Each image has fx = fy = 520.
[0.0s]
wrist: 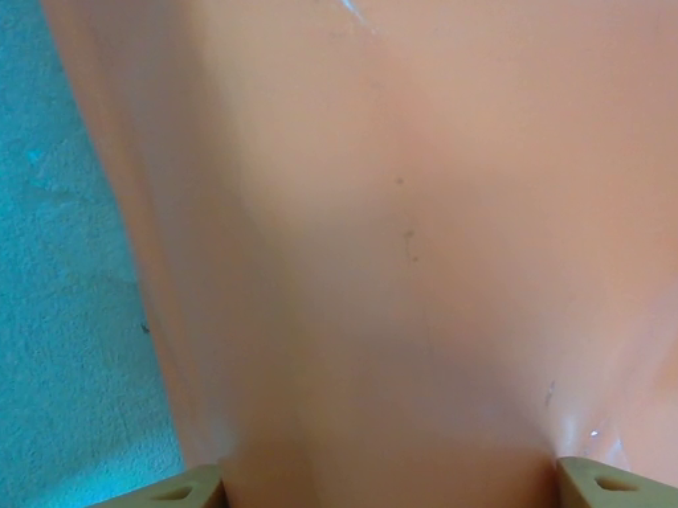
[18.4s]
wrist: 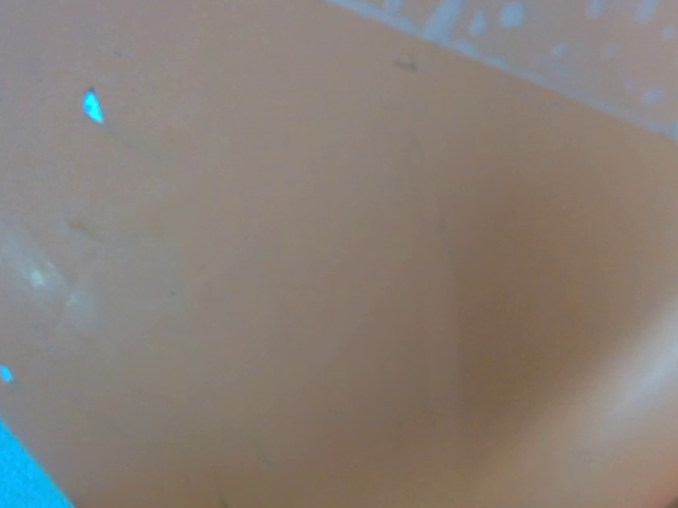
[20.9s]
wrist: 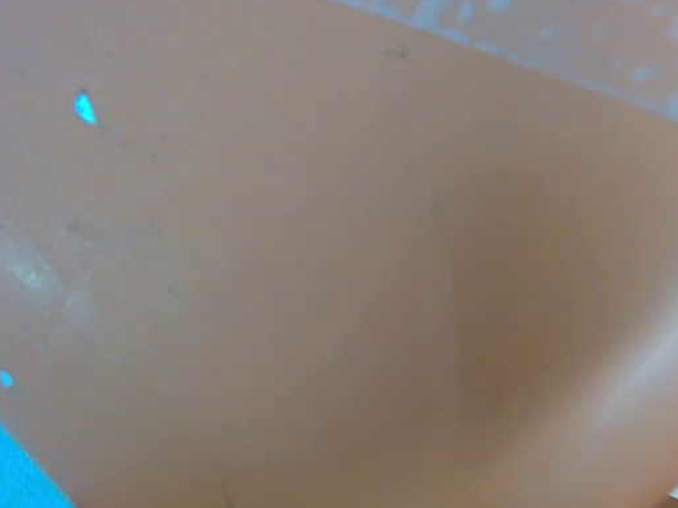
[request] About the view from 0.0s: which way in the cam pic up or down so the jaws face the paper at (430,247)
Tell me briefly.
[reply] Needs to go up.
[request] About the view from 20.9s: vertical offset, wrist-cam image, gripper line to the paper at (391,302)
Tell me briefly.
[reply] Shift 2.0 in up to line up.
